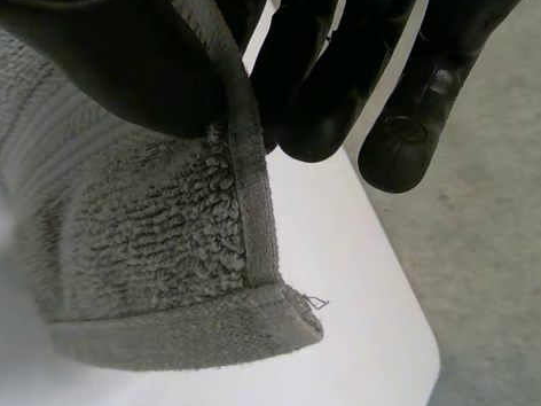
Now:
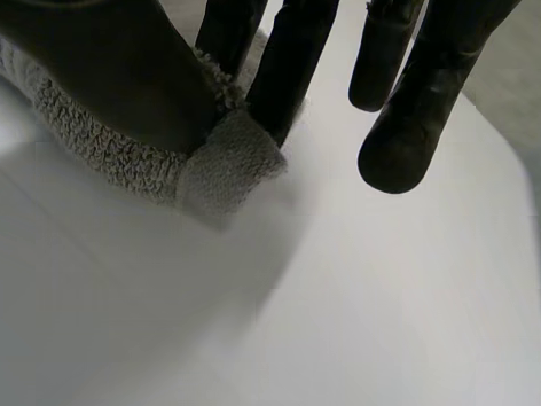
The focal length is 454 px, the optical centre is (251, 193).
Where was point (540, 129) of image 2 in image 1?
[461, 338]
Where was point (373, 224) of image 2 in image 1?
[276, 394]
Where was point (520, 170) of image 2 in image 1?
[435, 366]
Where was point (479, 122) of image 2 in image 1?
[414, 317]
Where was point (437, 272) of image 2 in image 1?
out of view
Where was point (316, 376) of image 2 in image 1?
out of view
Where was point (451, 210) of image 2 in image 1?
[348, 392]
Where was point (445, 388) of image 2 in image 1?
out of view
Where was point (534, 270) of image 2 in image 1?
out of view
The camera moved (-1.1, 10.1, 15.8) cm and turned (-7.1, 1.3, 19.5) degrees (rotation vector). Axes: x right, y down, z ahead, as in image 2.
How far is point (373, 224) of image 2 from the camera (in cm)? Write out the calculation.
Same point in image 1: (276, 394)
Lens distortion: small
Corrected for the turn = (276, 394) rotated by (7.1, -1.3, -19.5) degrees = (318, 314)
Parallax in y = 314 - 224 = 90 px
Pixels from centre = 314 - 193 = 121 px
Depth = (focal length * move down - pixels from centre * move ahead) / parallax = (454 * 10.1 - 121 * 15.8) / 90 = (4585.4 - 1911.8) / 90 = 2673.6 / 90 = 29.7 cm
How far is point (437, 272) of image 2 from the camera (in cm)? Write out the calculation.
Same point in image 1: out of view, so can't triangulate
Depth: about 30.9 cm
